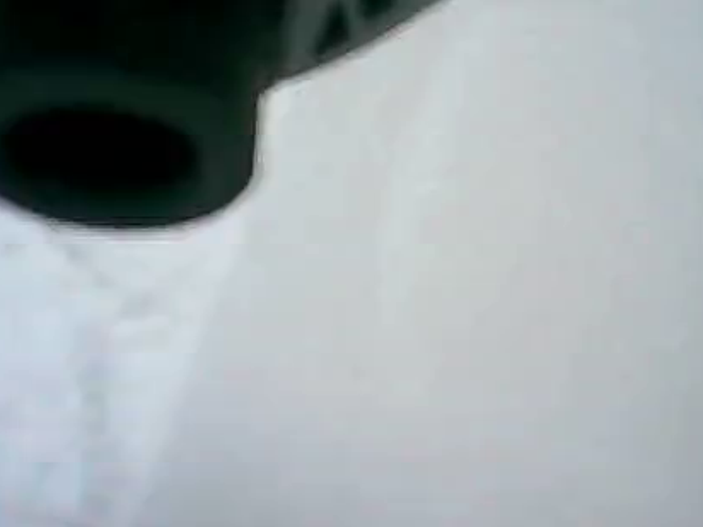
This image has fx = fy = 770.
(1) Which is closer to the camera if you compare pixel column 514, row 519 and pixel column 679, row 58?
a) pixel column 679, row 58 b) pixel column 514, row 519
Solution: a
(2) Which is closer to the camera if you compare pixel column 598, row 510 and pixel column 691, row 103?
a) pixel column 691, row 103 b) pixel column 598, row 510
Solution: a
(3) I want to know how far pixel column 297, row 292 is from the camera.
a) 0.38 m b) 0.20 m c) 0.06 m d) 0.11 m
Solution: b
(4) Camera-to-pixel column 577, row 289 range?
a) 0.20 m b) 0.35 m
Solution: a
